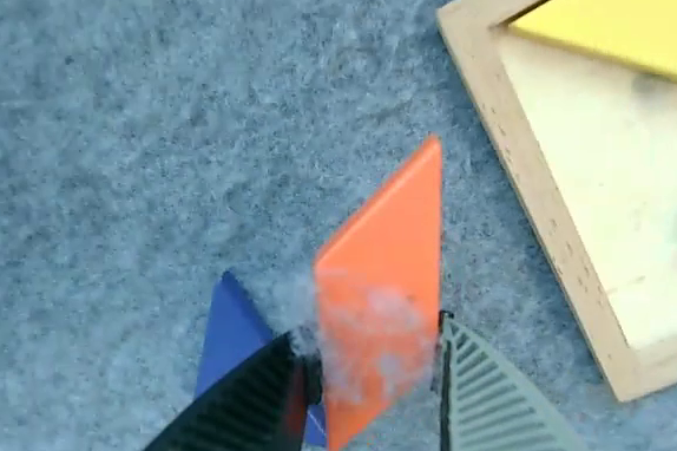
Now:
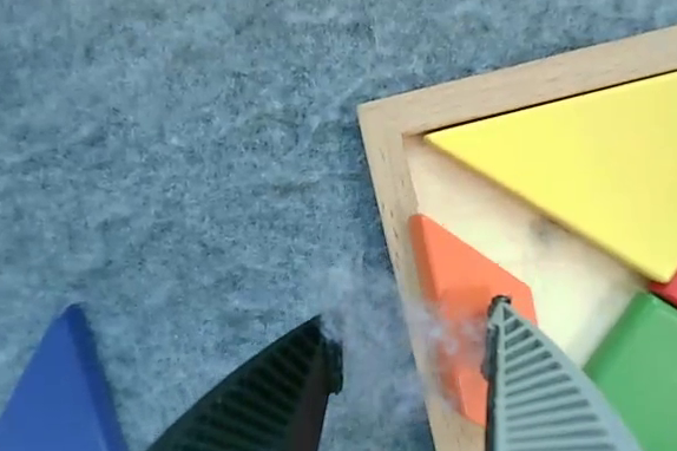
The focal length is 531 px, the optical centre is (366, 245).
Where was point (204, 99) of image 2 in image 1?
[282, 50]
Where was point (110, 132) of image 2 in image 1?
[206, 108]
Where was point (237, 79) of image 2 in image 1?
[308, 21]
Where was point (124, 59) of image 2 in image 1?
[196, 33]
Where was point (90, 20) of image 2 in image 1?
[152, 2]
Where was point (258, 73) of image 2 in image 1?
[326, 8]
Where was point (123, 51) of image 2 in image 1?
[193, 25]
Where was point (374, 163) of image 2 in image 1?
[465, 65]
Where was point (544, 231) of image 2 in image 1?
[647, 87]
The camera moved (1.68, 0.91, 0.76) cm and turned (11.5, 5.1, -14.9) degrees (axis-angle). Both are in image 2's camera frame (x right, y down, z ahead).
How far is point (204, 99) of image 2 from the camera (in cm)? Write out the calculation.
Match in image 1: (282, 50)
Lens distortion: small
With the camera's turn undone = (282, 50) rotated by (-11.5, -5.1, 14.9) degrees = (277, 141)
Parallax in x = 277 − 204 = 73 px
Pixels from centre = 277 − 366 = -89 px
Depth = (focal length × move right − pixels from centre × move ahead) / parallax = (531 × 1.68 − (-89) × 0.76) / 73 = (892.08 − (-67.64)) / 73 = 959.72 / 73 = 13.1 cm
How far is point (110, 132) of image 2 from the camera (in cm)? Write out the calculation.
Match in image 1: (206, 108)
Lens distortion: small
With the camera's turn undone = (206, 108) rotated by (-11.5, -5.1, 14.9) degrees = (188, 172)
Parallax in x = 188 − 110 = 78 px
Pixels from centre = 188 − 366 = -178 px
Depth = (focal length × move right − pixels from centre × move ahead) / parallax = (531 × 1.68 − (-178) × 0.76) / 78 = (892.08 − (-135.28)) / 78 = 1027.36 / 78 = 13.2 cm
